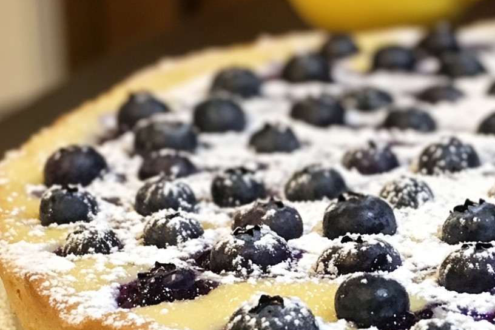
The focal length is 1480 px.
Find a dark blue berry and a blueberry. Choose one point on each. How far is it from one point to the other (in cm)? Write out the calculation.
Dark blue berry: at (163, 286), depth ≈ 27.3 cm
Blueberry: at (272, 325), depth ≈ 25.2 cm
Offset in the image plane ≈ 2.1 cm
Depth offset = 27.3 - 25.2 = 2.1 cm
Straight-line distance = √(offset in the image plane² + depth offset²) = √(2.1² + 2.1²) = 3.0 cm
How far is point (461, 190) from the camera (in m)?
0.322
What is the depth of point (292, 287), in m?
0.276
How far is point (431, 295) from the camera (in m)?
0.271
